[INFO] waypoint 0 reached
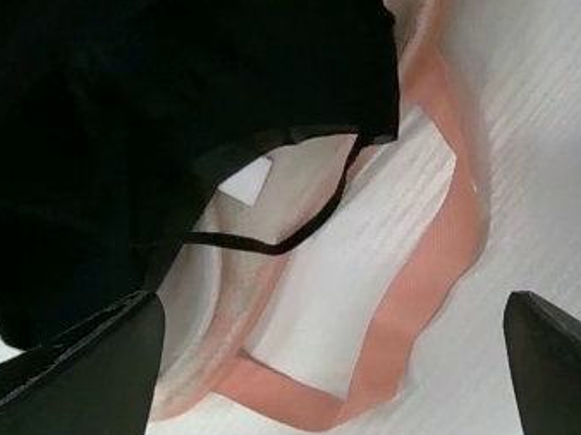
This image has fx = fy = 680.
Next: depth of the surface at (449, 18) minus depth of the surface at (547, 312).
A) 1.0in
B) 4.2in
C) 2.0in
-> B)
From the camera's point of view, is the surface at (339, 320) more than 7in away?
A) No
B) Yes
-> B)
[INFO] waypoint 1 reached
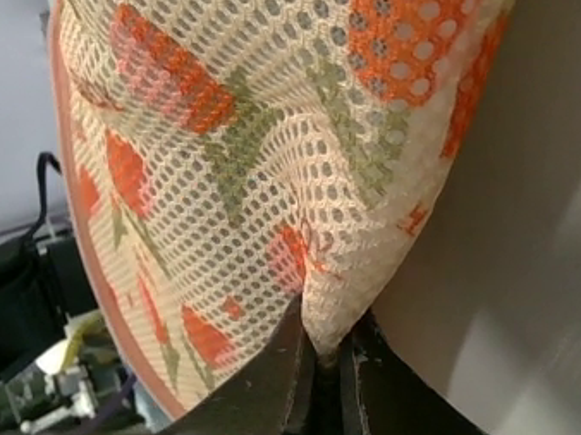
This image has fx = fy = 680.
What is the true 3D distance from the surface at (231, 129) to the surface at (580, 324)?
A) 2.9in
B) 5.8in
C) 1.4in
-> A)
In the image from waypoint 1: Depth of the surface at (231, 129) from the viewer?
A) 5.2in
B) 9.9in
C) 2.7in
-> A)
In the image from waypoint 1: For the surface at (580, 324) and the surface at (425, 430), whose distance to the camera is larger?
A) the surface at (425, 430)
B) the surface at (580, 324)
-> B)
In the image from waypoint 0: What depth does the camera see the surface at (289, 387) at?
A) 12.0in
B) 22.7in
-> A)
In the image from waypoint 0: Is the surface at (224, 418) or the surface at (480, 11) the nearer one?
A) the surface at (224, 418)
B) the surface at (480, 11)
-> B)
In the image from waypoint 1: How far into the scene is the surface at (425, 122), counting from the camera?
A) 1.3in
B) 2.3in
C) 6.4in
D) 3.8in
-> D)
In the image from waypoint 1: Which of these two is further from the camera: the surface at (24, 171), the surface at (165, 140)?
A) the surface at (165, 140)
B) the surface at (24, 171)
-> B)
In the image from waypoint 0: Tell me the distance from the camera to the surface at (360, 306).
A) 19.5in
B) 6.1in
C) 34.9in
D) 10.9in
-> D)
